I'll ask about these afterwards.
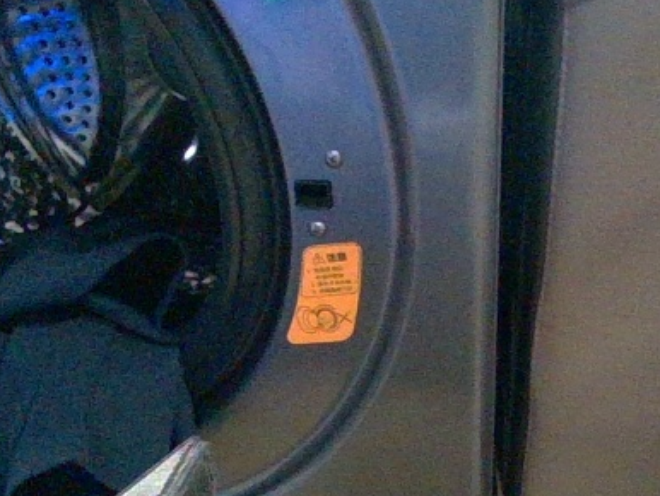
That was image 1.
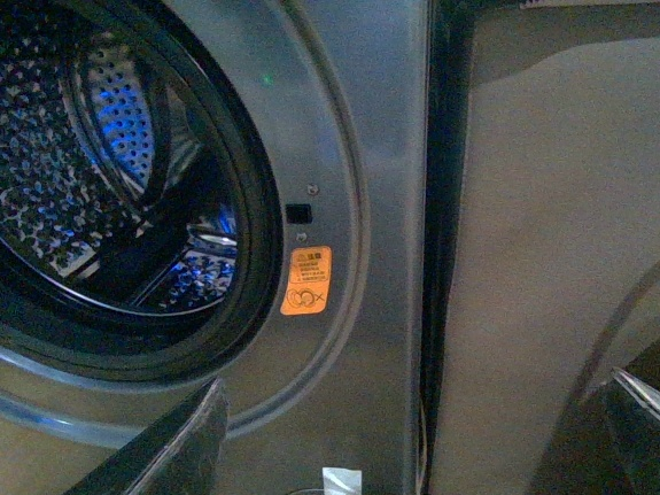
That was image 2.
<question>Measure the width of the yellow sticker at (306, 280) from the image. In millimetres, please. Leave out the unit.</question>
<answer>33</answer>
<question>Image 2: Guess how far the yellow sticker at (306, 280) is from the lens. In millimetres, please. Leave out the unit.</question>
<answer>352</answer>
